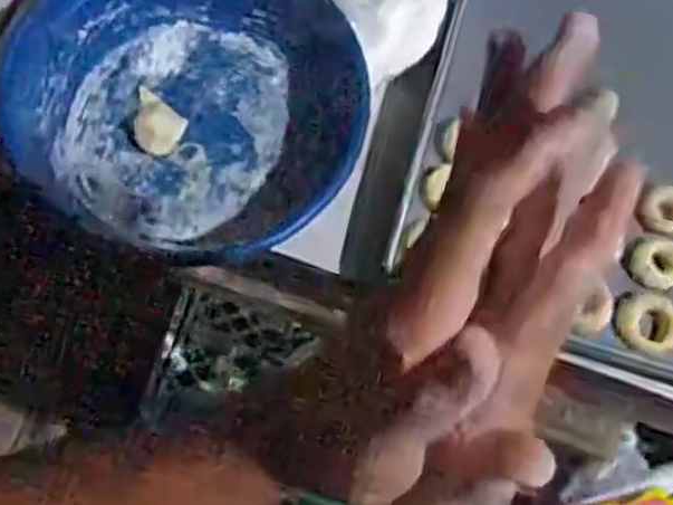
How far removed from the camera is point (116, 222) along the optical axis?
62.0cm

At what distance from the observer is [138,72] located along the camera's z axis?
660 millimetres

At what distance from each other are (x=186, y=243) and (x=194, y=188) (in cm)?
4.5

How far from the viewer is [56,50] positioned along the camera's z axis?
61.4 cm

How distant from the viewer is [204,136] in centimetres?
64.7

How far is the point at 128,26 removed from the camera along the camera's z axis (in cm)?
64.7

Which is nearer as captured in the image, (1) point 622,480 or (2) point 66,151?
(2) point 66,151

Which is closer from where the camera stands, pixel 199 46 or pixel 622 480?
pixel 199 46

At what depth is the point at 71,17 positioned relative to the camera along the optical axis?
61.9 centimetres

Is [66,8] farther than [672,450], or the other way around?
[672,450]

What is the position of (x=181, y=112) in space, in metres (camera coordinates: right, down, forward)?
(-0.125, -0.113, 0.649)

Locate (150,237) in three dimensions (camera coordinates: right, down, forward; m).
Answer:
(-0.144, -0.012, 0.624)

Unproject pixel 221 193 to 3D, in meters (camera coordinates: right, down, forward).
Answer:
(-0.091, -0.046, 0.640)

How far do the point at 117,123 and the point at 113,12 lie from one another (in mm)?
86

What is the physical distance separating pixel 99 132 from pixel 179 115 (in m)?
0.066

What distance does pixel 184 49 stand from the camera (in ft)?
2.196

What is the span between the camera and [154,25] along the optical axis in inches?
25.83

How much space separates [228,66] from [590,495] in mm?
503

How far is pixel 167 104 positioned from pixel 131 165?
60 millimetres

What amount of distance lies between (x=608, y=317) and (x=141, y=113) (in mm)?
400

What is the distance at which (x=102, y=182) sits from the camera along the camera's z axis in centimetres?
62.9
